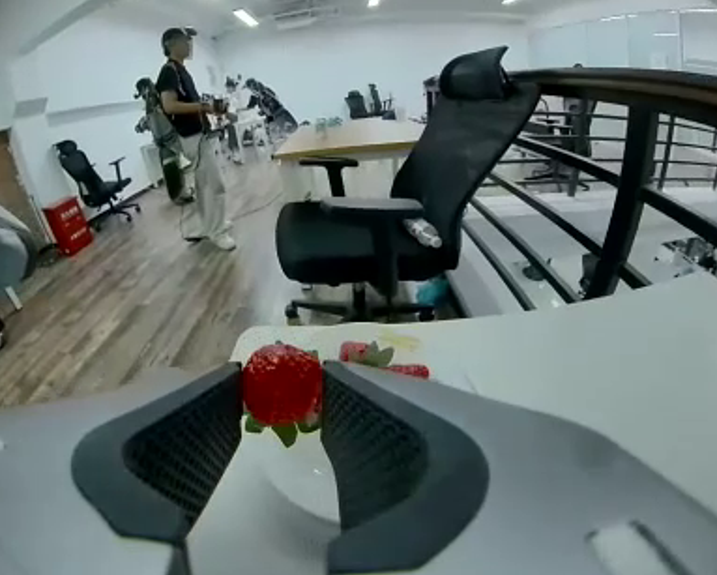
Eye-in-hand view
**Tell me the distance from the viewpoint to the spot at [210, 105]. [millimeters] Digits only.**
1432

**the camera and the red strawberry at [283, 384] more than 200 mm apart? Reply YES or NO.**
NO

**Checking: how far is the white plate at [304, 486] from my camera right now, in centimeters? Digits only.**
16.6

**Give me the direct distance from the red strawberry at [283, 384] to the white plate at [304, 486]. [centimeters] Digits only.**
11.0

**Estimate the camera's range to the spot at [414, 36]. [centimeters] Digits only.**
444.9

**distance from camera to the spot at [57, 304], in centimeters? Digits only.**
134.0

